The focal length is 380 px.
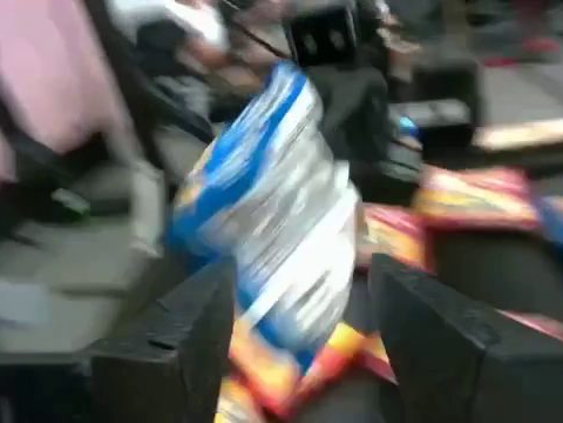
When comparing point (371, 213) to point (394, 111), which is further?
point (371, 213)

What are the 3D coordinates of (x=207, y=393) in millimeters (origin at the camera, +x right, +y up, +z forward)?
(-15, -37, 77)

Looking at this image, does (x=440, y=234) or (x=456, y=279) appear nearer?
(x=456, y=279)

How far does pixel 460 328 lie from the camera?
0.07 meters

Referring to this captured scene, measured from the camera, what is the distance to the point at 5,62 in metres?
0.63

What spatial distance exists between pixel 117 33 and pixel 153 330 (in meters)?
0.58

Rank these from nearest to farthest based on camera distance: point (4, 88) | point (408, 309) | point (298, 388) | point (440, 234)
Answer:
point (408, 309) → point (298, 388) → point (440, 234) → point (4, 88)

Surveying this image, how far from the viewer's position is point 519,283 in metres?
0.42

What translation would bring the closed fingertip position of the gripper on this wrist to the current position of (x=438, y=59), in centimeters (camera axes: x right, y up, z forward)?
(8.3, 10.7, 11.7)

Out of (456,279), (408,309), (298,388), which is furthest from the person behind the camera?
(456,279)

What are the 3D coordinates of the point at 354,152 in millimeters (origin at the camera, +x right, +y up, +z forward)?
(44, 35, 231)

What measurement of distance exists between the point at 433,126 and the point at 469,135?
0.02 meters

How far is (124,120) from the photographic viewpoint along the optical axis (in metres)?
0.59

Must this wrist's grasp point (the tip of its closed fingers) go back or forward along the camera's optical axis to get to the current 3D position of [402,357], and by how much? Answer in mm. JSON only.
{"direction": "back", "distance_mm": 22}

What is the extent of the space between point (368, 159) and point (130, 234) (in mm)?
544

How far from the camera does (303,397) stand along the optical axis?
0.36 m

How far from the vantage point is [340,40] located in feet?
0.84

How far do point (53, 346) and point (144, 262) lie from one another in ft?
0.54

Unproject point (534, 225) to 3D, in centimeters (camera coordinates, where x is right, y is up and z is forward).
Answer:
(31.3, -1.7, 47.9)

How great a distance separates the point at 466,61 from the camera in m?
0.22

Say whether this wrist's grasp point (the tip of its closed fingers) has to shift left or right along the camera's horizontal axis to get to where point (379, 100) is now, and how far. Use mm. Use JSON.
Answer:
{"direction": "right", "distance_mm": 49}

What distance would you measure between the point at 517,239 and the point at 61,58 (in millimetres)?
775

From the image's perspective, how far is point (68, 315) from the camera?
20.69 inches

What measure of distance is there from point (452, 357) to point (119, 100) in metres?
0.61

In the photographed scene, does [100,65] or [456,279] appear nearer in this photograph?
[456,279]

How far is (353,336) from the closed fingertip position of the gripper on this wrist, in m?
0.30

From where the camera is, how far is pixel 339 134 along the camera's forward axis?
0.20 m
